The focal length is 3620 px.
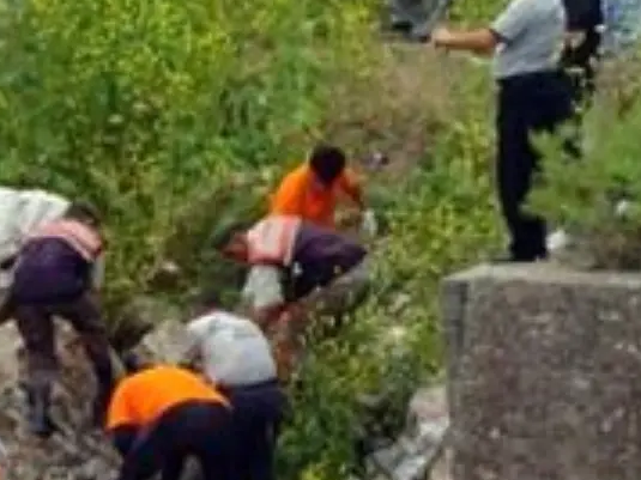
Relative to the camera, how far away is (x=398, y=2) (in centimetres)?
2068

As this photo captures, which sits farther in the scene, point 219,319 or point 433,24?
point 433,24

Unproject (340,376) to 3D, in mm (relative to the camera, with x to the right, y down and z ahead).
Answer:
(94, 630, 16702)

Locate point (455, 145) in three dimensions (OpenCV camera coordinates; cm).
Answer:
(70, -49, 1867)

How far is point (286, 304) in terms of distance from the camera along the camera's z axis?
17.2m

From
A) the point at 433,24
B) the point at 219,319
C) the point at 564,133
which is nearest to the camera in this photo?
the point at 564,133

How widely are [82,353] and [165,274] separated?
2.92 ft

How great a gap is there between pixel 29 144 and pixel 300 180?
1767 mm

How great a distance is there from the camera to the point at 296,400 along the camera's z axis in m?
16.7

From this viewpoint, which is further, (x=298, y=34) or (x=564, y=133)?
(x=298, y=34)

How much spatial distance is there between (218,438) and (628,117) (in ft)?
15.0

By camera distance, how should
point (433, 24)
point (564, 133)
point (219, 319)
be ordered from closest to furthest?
point (564, 133), point (219, 319), point (433, 24)

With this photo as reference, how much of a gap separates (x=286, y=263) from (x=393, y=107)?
7.94 feet

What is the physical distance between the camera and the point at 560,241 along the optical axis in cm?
1230

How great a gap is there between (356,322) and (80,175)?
2215 mm

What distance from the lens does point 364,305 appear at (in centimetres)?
1715

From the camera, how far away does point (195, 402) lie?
52.4 ft

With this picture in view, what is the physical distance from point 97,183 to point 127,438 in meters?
2.47

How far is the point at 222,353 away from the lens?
16.3m

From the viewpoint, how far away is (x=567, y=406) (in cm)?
1119

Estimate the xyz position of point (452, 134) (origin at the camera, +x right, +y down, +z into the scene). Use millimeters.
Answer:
(685, -548, 18809)

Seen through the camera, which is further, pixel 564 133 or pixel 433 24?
pixel 433 24

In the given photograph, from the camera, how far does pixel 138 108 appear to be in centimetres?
1851
